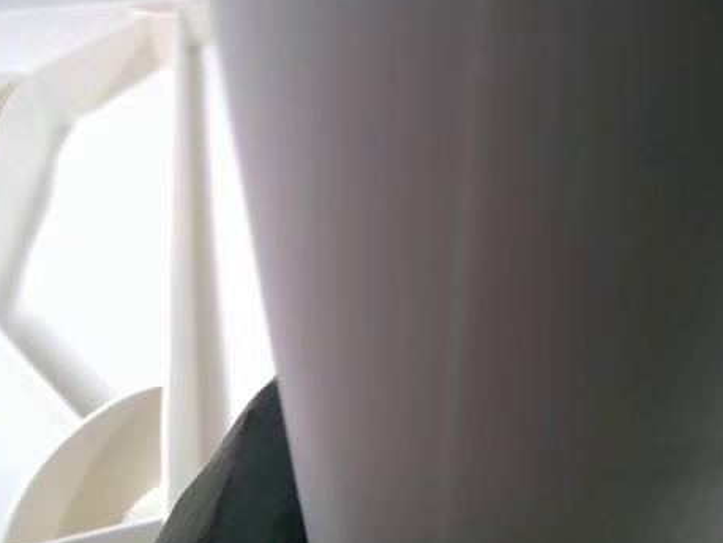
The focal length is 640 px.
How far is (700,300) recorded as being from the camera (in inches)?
1.87

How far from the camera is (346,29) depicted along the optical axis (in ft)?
0.156

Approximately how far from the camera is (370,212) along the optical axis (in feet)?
0.167

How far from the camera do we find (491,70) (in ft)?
0.146

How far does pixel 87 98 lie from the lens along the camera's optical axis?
29.1 centimetres

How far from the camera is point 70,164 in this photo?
0.252m

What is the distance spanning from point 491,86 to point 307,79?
15mm

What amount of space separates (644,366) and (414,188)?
0.92 inches

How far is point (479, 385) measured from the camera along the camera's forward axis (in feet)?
0.170

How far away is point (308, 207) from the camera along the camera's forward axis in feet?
0.178

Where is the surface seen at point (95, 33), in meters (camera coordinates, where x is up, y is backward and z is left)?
(0.122, -0.347, 0.136)

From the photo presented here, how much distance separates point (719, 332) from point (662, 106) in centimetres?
1.9

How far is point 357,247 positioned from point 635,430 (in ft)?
0.092

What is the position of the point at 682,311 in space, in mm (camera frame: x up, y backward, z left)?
(-3, -48, -25)

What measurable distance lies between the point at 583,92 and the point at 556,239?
0.41 inches

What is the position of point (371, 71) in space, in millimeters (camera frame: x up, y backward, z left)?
(15, -48, -1)

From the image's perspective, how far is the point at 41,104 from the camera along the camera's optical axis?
28.0 centimetres

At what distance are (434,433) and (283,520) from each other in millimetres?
17
